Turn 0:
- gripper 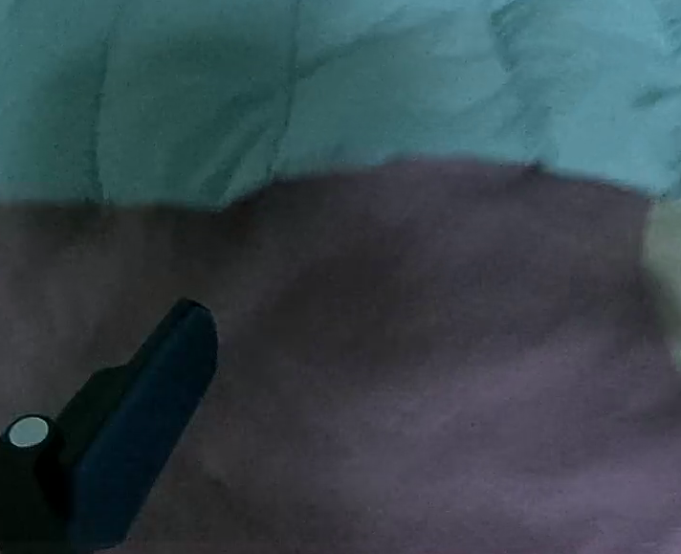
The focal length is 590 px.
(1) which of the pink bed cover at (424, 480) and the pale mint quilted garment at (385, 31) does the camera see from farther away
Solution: the pale mint quilted garment
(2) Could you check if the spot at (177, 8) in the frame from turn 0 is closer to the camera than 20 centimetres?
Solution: yes
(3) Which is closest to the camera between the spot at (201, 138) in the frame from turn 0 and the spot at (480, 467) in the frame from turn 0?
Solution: the spot at (480, 467) in the frame from turn 0
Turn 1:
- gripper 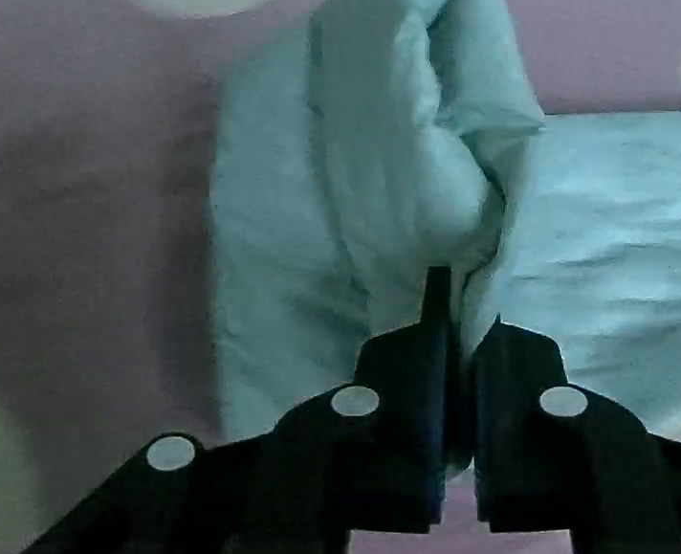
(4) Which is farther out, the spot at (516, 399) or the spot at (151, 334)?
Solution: the spot at (151, 334)
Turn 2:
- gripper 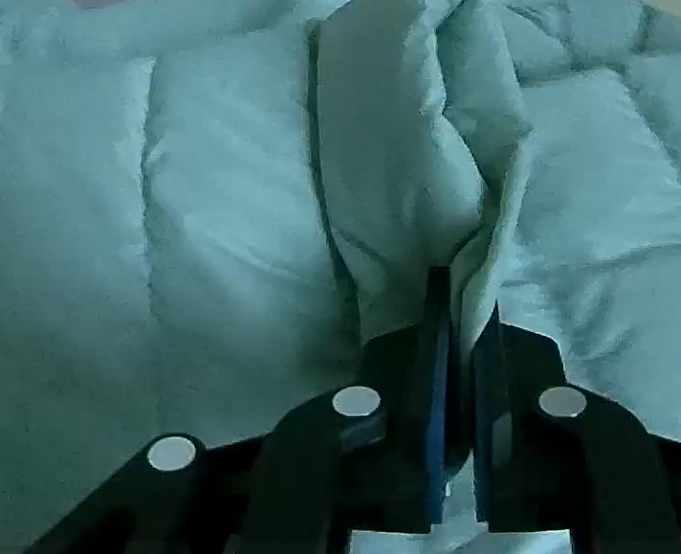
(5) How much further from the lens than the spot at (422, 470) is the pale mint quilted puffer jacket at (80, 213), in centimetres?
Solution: around 8.3 centimetres
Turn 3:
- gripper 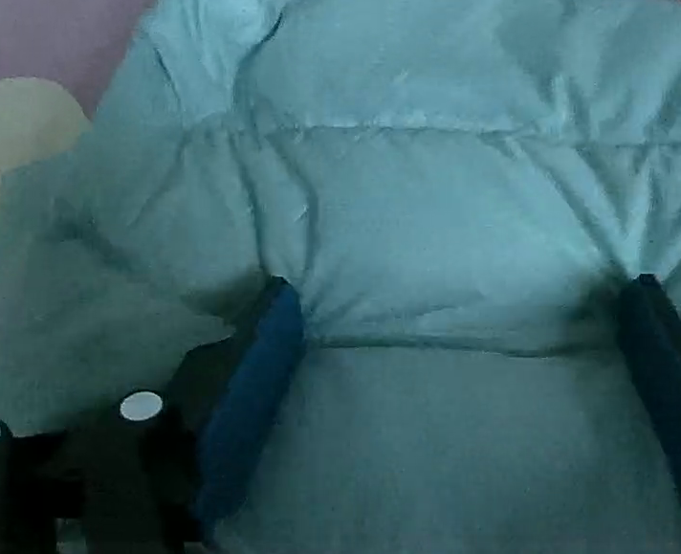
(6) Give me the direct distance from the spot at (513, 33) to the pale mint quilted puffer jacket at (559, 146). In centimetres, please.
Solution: around 3.9 centimetres
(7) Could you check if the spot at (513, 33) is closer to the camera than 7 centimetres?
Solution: no
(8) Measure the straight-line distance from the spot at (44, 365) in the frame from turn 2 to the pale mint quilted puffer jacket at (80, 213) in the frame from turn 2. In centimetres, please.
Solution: around 4.4 centimetres
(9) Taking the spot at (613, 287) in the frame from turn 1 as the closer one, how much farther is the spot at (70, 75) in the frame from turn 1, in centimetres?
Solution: around 6.2 centimetres
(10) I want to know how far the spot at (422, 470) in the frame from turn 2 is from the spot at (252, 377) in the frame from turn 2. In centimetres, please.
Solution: around 7.2 centimetres
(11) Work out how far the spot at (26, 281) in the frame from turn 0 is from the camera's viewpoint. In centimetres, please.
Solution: around 14.2 centimetres
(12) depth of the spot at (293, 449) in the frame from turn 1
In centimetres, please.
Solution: around 7.4 centimetres
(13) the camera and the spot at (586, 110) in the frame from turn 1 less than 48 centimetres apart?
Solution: yes
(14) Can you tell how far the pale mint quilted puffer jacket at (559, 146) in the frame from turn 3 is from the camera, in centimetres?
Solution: around 13.5 centimetres
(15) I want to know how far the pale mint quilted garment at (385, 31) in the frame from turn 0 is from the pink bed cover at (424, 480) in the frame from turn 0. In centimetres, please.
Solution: around 10.7 centimetres
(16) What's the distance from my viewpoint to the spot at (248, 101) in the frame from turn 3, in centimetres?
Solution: around 16.0 centimetres
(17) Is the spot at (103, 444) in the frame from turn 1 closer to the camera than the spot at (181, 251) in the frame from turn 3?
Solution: no
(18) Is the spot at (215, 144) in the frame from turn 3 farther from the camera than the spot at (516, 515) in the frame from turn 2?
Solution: yes
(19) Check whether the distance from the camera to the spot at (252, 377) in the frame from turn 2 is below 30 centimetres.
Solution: yes
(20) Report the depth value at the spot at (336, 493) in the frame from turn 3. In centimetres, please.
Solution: around 11.0 centimetres
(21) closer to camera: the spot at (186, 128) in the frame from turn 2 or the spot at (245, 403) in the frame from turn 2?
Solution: the spot at (245, 403) in the frame from turn 2
